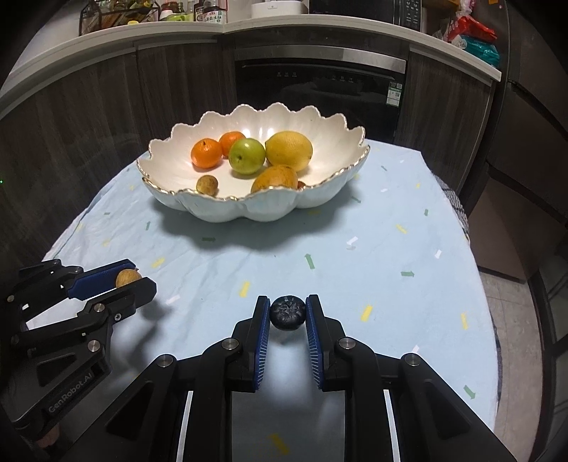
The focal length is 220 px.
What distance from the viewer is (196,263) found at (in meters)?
0.187

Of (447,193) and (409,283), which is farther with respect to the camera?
(447,193)

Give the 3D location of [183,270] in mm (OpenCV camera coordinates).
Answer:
(-95, 24, 182)

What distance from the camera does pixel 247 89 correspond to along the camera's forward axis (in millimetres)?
653

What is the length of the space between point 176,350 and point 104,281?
0.237 ft

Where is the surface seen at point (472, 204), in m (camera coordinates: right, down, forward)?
(0.674, -0.145, 0.574)

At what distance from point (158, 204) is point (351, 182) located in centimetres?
25.9

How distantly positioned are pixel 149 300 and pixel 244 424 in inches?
4.08

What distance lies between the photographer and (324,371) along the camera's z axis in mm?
69

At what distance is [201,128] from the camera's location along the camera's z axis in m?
0.306

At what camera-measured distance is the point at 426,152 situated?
618mm

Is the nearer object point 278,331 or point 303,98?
point 278,331

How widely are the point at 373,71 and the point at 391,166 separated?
0.459 meters

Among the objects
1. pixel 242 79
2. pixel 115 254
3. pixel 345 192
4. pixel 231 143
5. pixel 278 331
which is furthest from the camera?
pixel 242 79

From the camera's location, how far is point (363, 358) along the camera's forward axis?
6.9 centimetres

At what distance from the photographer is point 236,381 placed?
6.4cm

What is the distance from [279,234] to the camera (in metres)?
0.213

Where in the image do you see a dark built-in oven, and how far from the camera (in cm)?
(320,85), 58.3 cm
